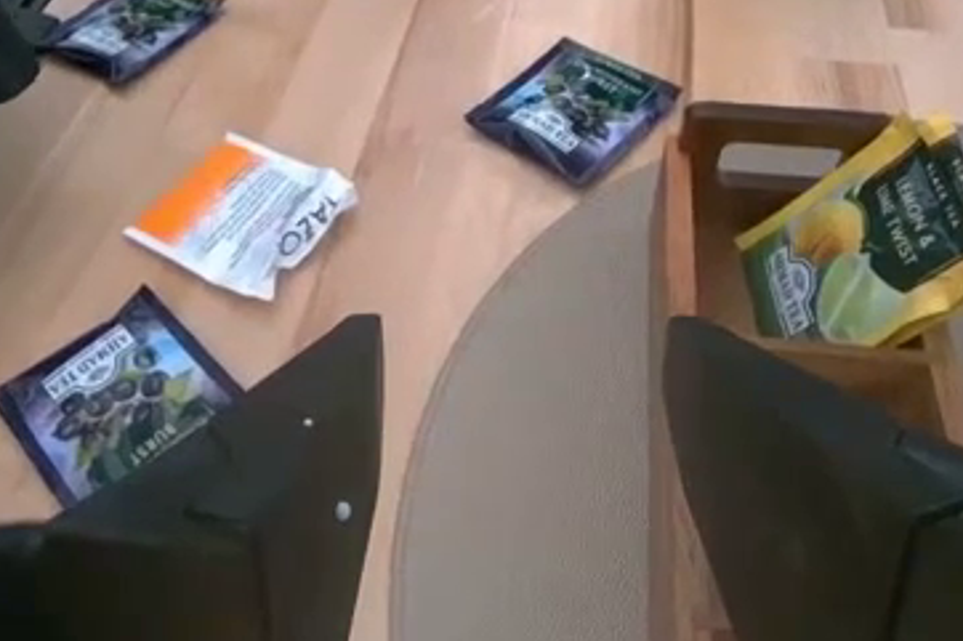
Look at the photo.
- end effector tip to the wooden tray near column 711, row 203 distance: 21 centimetres.
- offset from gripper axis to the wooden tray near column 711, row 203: Right by 8 centimetres; down by 5 centimetres.
